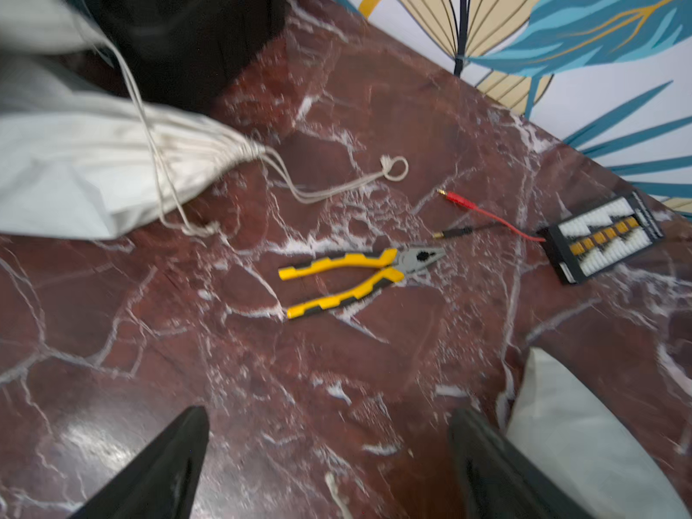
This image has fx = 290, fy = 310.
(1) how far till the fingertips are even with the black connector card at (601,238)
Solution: 9.7 in
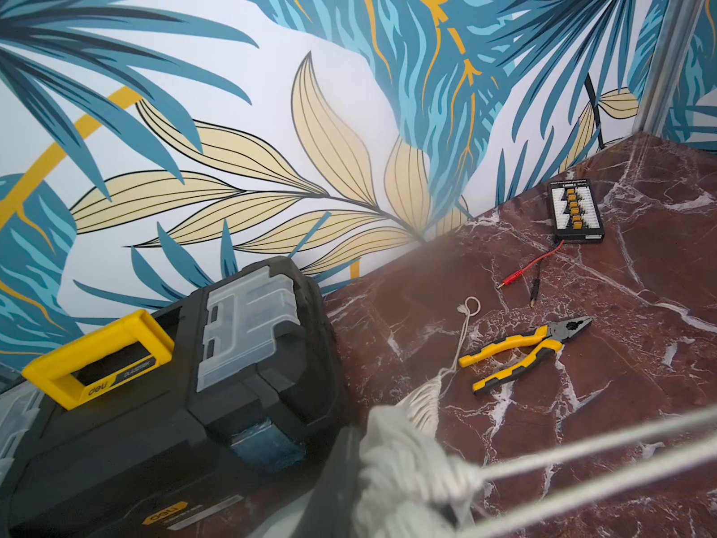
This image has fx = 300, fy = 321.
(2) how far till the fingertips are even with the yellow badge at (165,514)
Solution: 4.6 in
